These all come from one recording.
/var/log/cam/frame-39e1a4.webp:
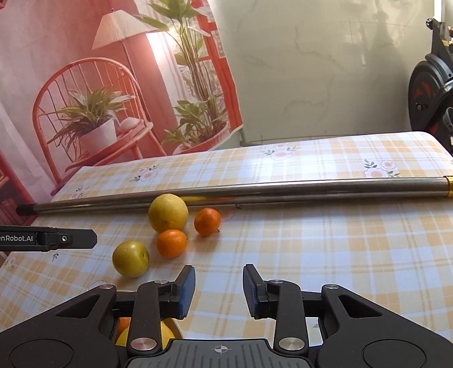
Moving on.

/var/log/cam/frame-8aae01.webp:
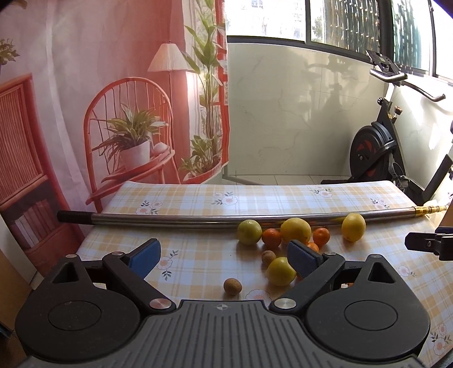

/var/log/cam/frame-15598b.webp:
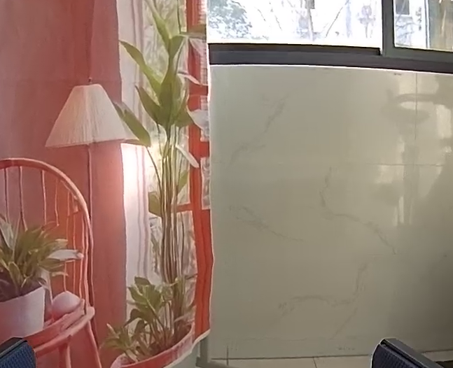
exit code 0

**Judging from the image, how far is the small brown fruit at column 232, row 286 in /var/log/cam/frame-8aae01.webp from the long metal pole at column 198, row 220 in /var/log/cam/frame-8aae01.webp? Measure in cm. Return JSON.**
{"result_cm": 16.9}

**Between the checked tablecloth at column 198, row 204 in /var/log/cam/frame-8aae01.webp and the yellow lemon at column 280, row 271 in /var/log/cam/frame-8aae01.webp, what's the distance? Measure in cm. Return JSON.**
{"result_cm": 27.8}

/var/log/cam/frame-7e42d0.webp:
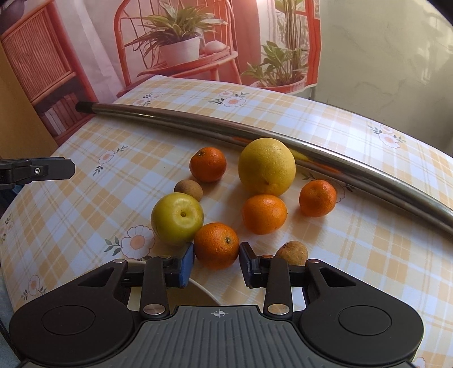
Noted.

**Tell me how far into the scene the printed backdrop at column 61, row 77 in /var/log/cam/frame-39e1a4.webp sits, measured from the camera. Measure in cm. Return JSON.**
{"result_cm": 63.5}

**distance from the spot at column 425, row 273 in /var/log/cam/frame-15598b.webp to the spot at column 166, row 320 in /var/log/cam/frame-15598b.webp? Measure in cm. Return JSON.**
{"result_cm": 92.1}

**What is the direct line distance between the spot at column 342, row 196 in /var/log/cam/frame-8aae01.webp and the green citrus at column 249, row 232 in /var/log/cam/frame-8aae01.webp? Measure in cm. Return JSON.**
{"result_cm": 32.8}

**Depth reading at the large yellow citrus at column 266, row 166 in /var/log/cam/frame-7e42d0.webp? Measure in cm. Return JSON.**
{"result_cm": 17.5}

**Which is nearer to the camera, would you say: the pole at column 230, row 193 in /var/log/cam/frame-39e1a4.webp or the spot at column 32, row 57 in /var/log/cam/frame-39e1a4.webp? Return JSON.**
{"result": "pole at column 230, row 193 in /var/log/cam/frame-39e1a4.webp"}

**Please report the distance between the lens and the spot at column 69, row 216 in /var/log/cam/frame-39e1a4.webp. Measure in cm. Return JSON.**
{"result_cm": 46.4}

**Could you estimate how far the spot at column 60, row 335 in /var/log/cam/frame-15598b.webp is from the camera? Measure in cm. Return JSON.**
{"result_cm": 99.4}

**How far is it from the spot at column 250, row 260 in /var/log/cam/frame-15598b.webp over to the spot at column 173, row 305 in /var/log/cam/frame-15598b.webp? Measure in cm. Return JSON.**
{"result_cm": 37.3}

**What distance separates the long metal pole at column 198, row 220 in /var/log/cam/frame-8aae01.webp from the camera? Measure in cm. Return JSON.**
{"result_cm": 42.8}

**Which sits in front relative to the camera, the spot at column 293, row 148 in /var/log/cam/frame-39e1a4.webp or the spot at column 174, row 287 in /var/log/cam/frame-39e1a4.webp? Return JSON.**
{"result": "spot at column 174, row 287 in /var/log/cam/frame-39e1a4.webp"}

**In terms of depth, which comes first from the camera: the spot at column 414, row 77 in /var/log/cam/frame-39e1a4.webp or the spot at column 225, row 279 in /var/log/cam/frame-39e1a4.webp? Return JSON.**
{"result": "spot at column 225, row 279 in /var/log/cam/frame-39e1a4.webp"}

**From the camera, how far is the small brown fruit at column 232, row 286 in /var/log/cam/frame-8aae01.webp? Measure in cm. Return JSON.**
{"result_cm": 29.7}

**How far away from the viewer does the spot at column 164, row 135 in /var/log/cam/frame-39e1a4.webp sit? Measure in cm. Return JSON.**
{"result_cm": 100.2}

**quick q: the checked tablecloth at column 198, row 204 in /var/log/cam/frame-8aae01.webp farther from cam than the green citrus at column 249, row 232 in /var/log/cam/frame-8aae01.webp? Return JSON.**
{"result": true}

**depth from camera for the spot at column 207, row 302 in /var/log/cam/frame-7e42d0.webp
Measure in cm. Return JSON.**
{"result_cm": 13.1}

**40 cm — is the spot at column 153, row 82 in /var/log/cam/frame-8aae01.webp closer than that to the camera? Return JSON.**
{"result": false}

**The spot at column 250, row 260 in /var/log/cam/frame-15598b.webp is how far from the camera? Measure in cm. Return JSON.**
{"result_cm": 165.5}

